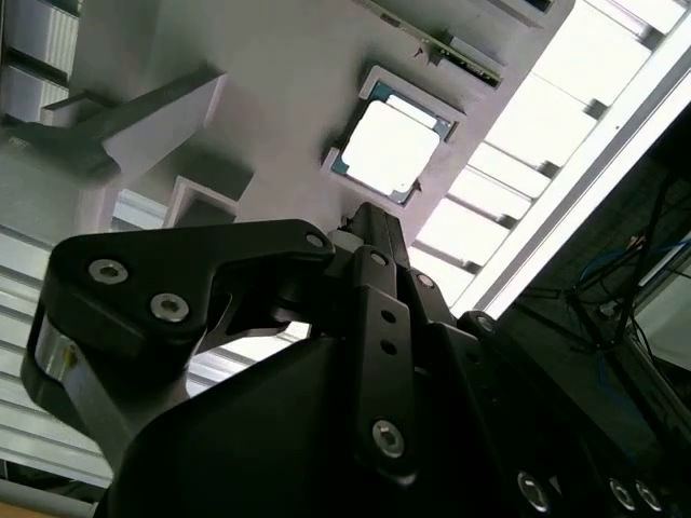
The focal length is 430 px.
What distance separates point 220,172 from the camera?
0.242 m

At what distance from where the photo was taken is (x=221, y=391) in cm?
6.9

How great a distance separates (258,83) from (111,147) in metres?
0.117

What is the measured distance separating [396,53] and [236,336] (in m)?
0.176

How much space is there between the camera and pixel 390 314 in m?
0.099

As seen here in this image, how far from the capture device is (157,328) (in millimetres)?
70

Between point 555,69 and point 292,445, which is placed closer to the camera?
point 292,445

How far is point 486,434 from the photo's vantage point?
0.074 m

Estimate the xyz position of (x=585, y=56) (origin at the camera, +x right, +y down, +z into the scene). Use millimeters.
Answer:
(127, -105, 222)

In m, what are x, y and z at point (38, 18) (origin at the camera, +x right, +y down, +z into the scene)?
(-0.161, -0.125, 0.223)

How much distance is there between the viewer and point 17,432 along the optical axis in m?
0.408

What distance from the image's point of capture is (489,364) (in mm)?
96

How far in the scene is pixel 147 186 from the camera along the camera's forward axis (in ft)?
0.870

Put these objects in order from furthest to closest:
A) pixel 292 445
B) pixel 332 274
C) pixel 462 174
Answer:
pixel 462 174, pixel 332 274, pixel 292 445

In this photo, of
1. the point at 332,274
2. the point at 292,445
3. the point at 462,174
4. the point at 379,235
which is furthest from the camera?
the point at 462,174

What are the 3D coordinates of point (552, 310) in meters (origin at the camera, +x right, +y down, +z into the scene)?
(0.640, 0.168, 1.308)

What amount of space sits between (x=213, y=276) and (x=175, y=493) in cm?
4.4

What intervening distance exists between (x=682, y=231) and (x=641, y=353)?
392mm

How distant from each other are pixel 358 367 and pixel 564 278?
1363 millimetres

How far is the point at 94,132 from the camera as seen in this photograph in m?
0.128

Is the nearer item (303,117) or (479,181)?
(303,117)

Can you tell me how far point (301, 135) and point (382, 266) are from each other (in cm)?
14.5

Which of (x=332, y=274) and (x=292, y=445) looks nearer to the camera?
(x=292, y=445)
